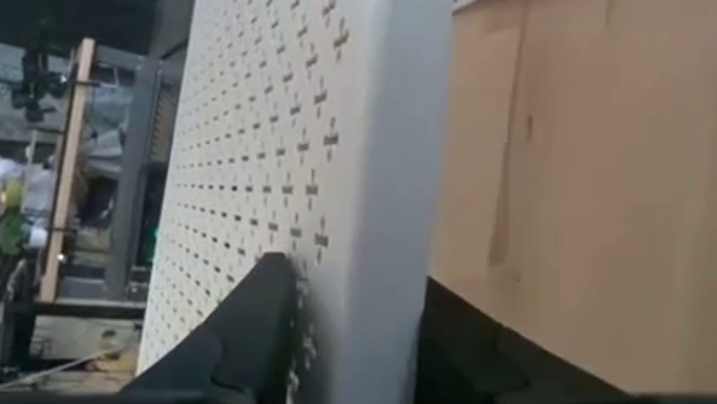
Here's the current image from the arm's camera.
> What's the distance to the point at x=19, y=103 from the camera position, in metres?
About 2.765 m from the camera.
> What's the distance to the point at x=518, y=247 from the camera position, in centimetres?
It's about 24.7 cm away.
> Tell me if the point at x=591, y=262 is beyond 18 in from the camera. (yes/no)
No
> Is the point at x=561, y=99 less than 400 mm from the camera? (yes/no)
Yes
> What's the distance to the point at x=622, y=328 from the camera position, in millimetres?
Depth: 208 mm.
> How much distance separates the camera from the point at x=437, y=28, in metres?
I'd say 0.074 m.
